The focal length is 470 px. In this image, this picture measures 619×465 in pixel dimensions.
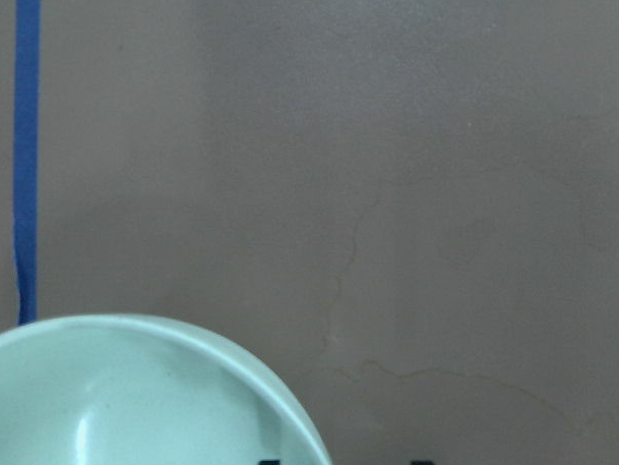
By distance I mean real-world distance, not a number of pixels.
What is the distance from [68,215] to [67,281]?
0.026m

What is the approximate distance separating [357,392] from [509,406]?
0.056 metres

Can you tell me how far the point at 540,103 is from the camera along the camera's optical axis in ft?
0.560

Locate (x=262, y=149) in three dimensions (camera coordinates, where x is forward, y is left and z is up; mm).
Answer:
(178, 18, 32)

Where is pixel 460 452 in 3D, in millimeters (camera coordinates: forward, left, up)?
(176, -56, -82)

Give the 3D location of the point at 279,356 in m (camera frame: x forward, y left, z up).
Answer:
(0.180, 0.012, -0.048)

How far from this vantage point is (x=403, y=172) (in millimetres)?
175

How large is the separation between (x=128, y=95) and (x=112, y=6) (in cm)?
3.5

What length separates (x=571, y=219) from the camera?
0.172 m

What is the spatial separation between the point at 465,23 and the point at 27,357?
0.649 ft

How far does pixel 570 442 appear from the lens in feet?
0.567

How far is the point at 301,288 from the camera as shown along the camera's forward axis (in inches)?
7.04

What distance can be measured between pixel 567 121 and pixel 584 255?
0.049 metres

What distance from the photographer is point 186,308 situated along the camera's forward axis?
18.2cm

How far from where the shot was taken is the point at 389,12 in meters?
0.173

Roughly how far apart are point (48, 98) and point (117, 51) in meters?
0.033

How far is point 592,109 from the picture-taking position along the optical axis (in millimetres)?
170

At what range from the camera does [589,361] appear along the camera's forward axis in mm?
172
